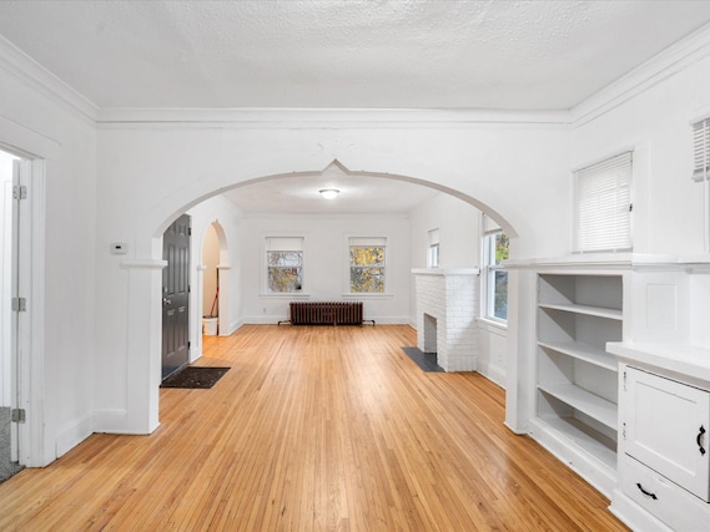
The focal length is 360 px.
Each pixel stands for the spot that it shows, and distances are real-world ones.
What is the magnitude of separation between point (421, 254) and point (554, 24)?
6.15 metres

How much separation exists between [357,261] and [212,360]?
4.59m

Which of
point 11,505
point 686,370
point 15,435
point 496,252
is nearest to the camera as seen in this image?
point 686,370

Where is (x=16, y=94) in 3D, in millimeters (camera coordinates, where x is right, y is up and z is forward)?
(-2218, 1131, 2386)

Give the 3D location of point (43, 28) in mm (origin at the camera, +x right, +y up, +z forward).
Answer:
(-1778, 1359, 2071)

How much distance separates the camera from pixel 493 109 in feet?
10.1

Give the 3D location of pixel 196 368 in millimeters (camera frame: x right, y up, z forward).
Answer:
(-2242, -1449, 5127)

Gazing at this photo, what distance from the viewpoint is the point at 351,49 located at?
7.34 feet

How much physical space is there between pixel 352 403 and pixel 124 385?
2.12 metres

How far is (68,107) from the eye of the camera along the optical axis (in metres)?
2.82

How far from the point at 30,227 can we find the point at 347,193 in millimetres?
4740

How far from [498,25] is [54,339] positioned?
3.69m

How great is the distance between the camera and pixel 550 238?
3.19 metres

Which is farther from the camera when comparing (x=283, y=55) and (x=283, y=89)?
(x=283, y=89)

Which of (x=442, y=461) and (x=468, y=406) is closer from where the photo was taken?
(x=442, y=461)

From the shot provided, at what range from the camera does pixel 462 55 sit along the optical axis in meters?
2.31

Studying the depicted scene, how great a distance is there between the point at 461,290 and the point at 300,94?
3.45 meters

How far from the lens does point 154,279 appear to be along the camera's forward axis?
318 cm

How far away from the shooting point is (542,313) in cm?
309

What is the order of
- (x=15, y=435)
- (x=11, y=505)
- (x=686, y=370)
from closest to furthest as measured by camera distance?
1. (x=686, y=370)
2. (x=11, y=505)
3. (x=15, y=435)

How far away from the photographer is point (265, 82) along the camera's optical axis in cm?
267

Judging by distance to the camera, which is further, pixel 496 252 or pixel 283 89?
pixel 496 252

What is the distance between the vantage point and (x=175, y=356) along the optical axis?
4.93 m
